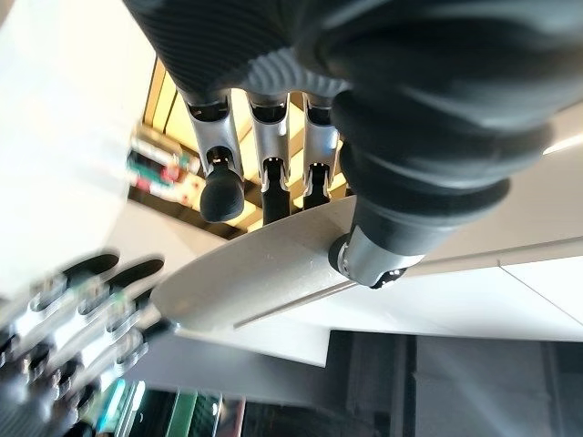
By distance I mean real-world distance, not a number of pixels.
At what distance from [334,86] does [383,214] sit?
0.156 feet

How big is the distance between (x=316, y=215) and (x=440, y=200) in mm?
66

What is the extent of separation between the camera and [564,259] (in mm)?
466

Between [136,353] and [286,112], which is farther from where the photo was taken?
[136,353]

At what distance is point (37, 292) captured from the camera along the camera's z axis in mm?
166

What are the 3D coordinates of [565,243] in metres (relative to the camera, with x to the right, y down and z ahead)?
(0.432, 0.014, 0.462)

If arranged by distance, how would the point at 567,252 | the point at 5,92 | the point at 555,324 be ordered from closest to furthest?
the point at 5,92
the point at 567,252
the point at 555,324

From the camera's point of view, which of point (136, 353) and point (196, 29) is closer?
point (196, 29)

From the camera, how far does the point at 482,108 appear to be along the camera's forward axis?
0.157 ft

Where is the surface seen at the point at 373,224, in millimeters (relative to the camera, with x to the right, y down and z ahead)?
(21, -3, 78)

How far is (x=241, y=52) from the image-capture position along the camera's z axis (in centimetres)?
7.5

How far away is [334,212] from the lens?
12.3 centimetres

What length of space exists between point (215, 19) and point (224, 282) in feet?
0.339

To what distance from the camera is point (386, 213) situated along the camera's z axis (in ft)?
0.230

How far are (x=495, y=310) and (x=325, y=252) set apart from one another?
848 mm

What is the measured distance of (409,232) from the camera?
7.2 centimetres

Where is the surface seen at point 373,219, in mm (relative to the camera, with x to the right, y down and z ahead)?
(20, -4, 77)

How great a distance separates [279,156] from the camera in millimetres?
156

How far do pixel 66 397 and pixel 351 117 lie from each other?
0.250 m

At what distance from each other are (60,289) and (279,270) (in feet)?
0.452

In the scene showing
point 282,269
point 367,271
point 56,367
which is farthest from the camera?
point 56,367

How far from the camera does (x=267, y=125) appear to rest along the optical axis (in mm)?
138

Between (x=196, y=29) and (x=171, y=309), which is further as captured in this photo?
(x=171, y=309)
